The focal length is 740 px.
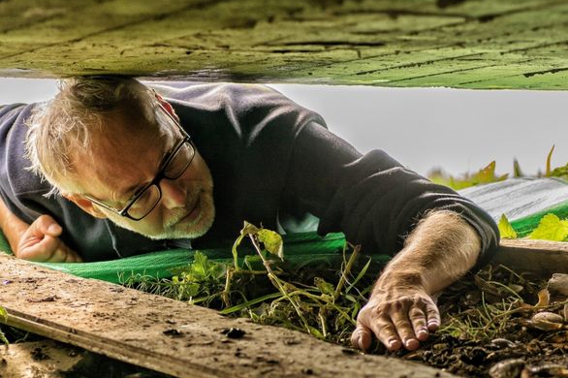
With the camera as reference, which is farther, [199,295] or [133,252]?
[133,252]

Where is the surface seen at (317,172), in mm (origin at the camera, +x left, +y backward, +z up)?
(-142, -3132, 72)

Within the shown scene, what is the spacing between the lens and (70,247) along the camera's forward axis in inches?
153

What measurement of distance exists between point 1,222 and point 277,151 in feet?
5.91

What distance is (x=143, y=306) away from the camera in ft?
6.95

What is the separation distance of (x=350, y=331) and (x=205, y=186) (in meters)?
1.18

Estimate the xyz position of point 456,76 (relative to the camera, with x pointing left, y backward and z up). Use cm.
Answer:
(-49, -212, 32)

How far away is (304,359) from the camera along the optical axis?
1.57 m

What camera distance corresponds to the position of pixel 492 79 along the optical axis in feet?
7.43

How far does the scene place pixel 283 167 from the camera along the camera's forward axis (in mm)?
3196

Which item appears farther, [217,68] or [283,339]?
[217,68]

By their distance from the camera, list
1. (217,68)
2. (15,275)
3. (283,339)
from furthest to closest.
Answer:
(15,275) > (217,68) > (283,339)

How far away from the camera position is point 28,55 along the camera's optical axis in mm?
1718

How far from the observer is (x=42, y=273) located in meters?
2.66

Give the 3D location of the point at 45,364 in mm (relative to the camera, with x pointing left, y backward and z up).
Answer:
(637, -1967, -469)

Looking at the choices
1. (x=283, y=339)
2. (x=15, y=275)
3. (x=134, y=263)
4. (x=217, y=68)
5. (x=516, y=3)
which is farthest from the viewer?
(x=134, y=263)

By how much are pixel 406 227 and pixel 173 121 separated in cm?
107

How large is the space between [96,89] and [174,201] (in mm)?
560

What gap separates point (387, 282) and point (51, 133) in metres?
1.54

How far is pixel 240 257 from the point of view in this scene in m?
3.10

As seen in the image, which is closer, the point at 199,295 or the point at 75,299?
the point at 75,299

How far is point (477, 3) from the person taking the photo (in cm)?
113

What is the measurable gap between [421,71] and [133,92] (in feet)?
4.28
